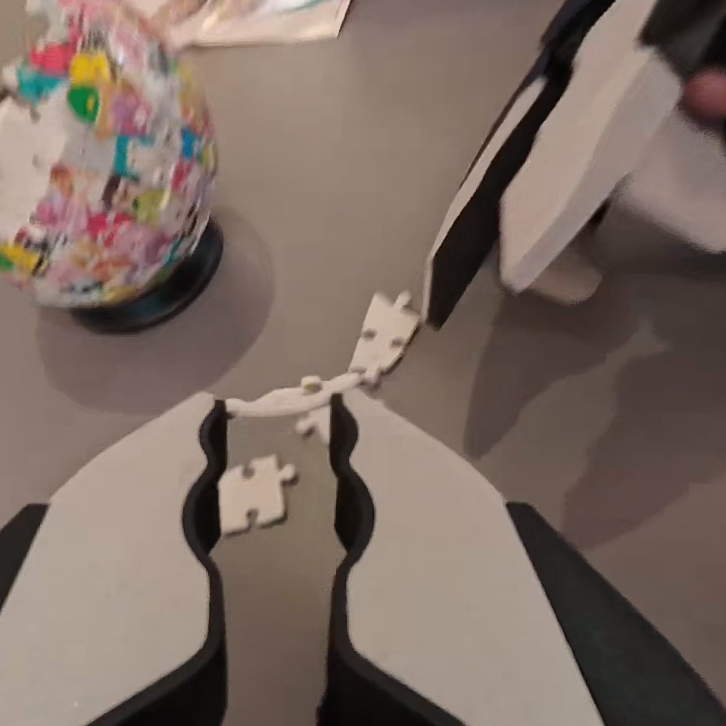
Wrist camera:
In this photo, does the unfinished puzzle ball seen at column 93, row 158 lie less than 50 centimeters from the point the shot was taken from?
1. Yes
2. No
1. Yes
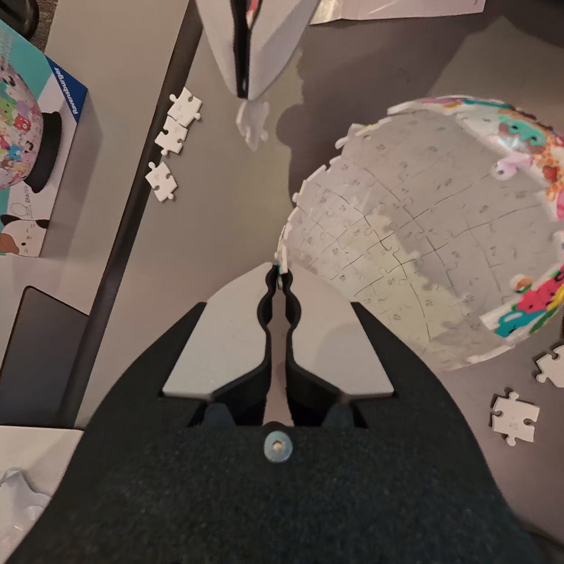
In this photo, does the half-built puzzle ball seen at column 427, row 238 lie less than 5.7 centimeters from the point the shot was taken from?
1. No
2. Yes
1. No
